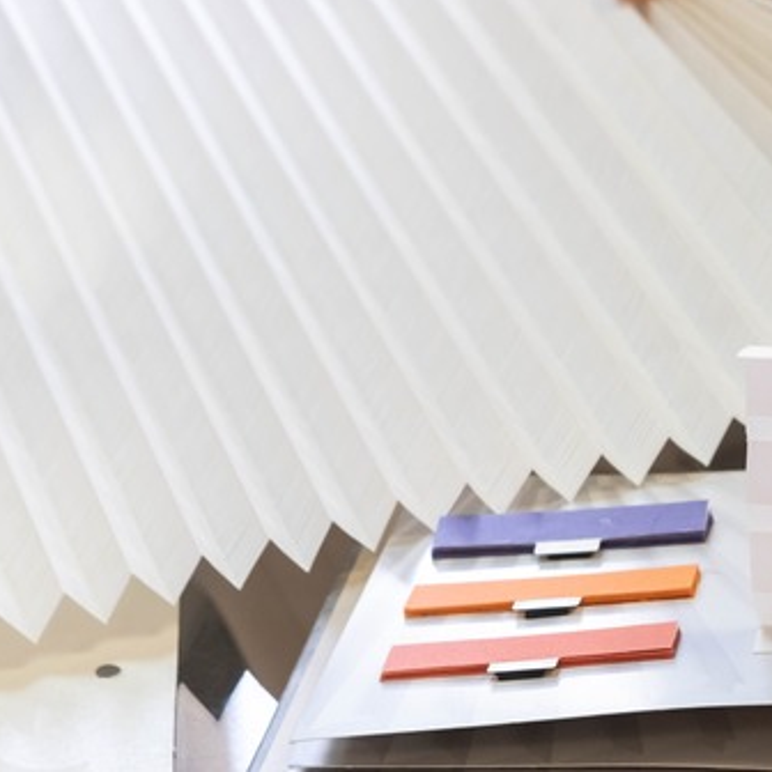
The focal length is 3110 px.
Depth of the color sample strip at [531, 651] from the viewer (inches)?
38.0

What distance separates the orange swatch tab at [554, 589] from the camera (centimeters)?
100.0

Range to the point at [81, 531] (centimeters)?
104.2

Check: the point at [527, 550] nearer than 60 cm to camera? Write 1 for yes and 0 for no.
0

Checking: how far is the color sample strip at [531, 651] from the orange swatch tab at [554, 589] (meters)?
0.039

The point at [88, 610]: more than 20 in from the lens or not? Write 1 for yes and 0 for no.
1

